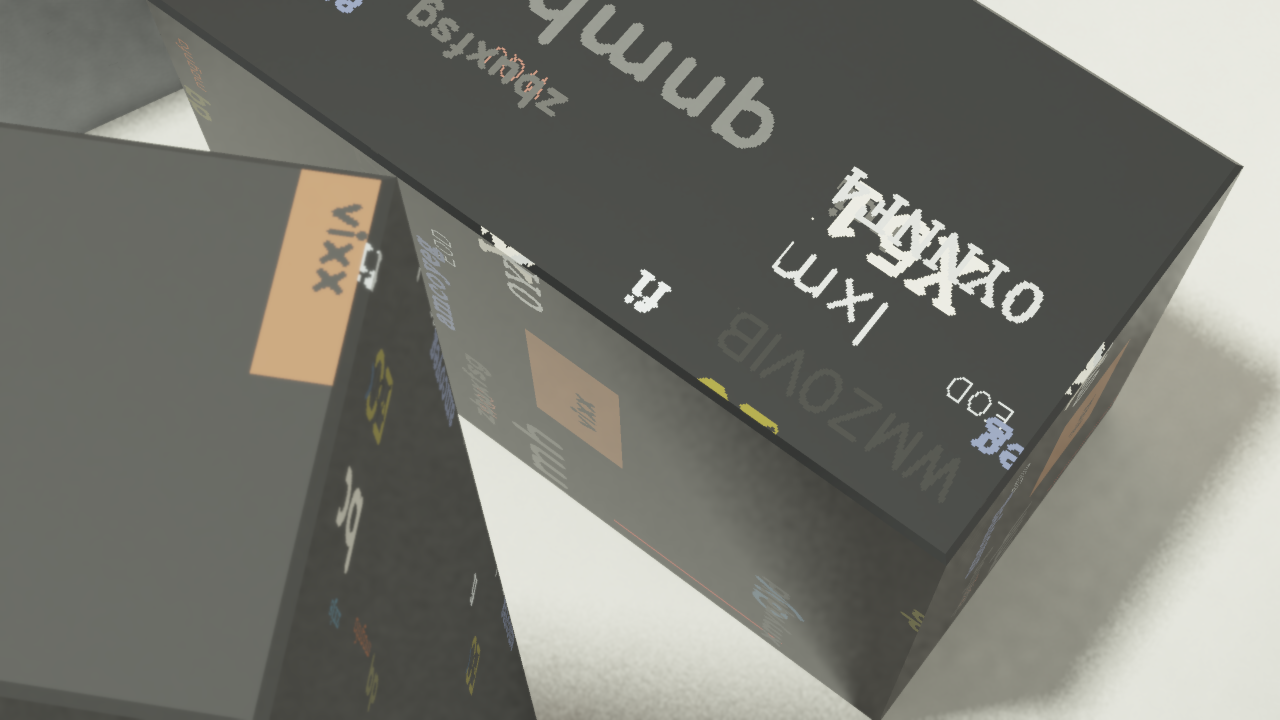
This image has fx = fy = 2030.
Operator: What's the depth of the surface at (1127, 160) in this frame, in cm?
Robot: 24.1
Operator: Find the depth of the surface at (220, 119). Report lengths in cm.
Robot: 27.2
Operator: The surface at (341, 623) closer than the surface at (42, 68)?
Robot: yes
